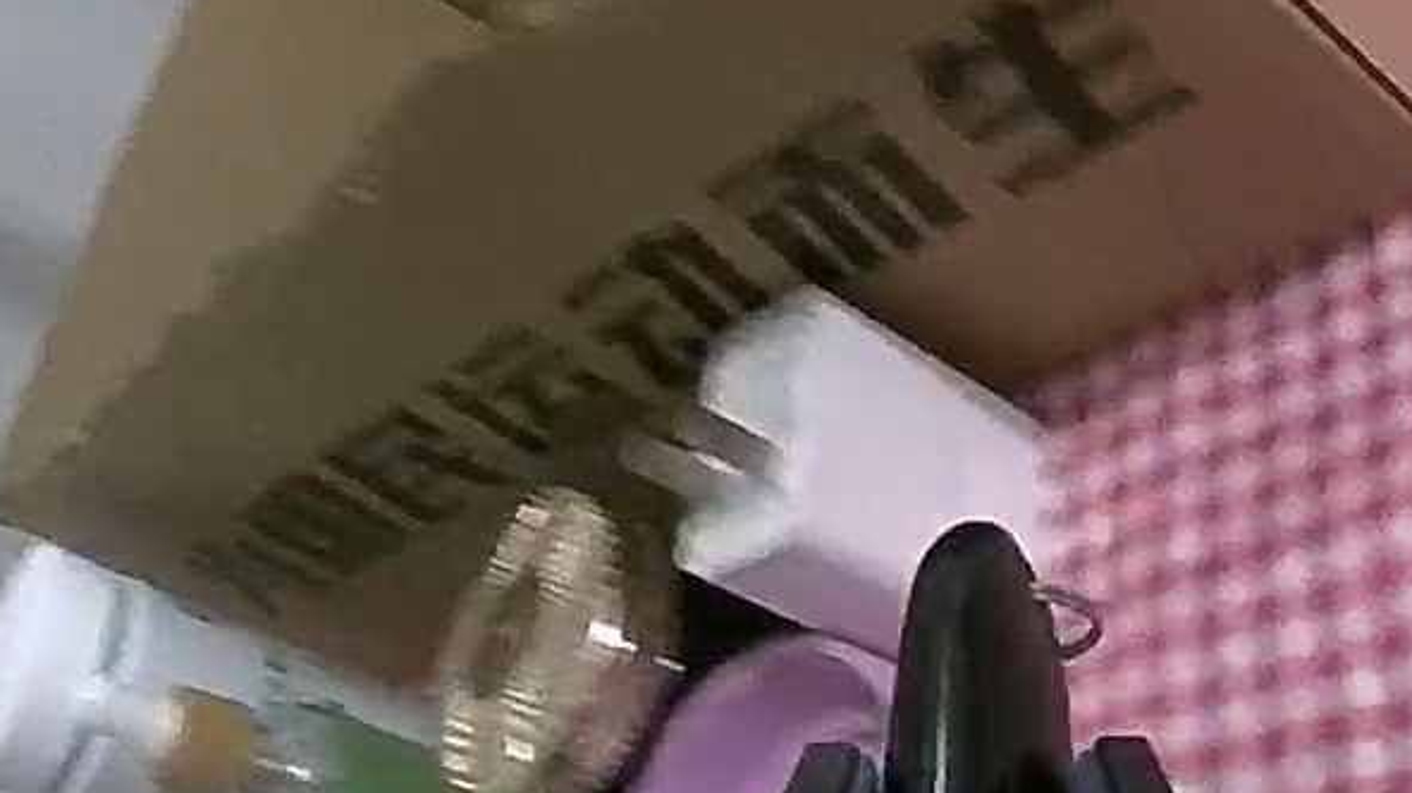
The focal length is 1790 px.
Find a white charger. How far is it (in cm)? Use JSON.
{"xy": [823, 455], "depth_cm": 25.2}
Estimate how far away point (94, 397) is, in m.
0.396
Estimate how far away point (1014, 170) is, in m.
0.248
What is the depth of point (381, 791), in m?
0.322
